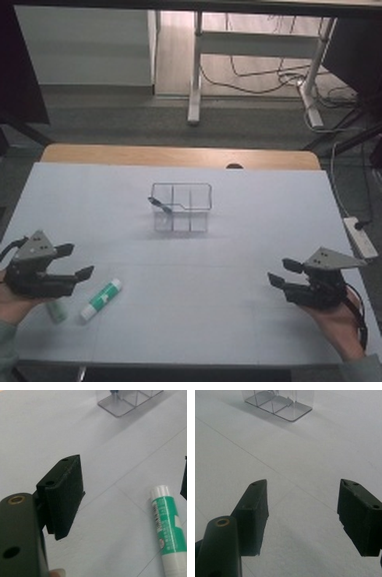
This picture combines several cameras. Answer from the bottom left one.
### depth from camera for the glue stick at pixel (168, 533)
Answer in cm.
Maybe 15.1 centimetres.

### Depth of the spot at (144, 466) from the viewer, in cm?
22.3 centimetres, roughly.

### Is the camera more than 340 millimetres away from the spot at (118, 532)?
no

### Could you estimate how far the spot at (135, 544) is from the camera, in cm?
It's roughly 17.3 centimetres from the lens.

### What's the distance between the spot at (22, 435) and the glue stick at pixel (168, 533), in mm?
Looks like 252 millimetres.

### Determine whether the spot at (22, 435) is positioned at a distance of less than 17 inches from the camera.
yes

